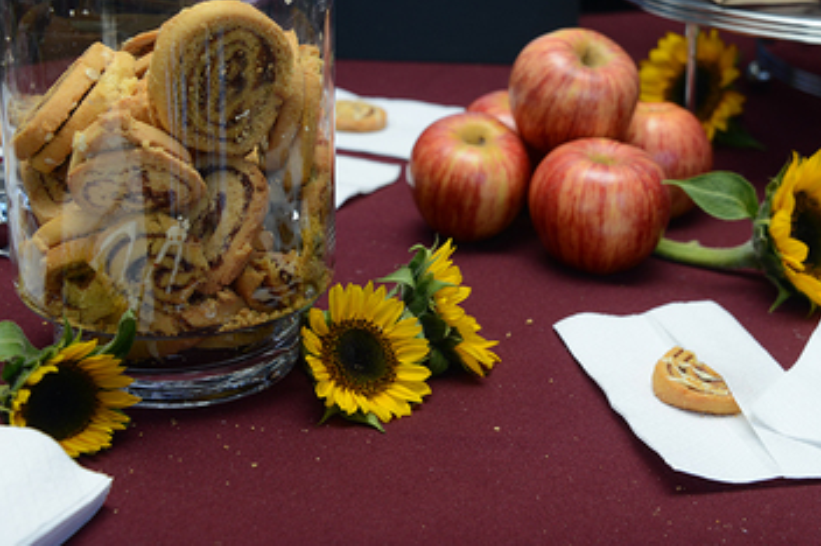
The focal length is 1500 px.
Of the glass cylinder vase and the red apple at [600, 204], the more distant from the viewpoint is the red apple.
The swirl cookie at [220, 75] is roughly 6.8 centimetres across.
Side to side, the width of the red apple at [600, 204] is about 7.8 centimetres.
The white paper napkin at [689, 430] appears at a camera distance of 72.1 centimetres.
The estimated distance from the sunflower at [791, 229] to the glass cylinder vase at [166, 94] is 38.0 centimetres.
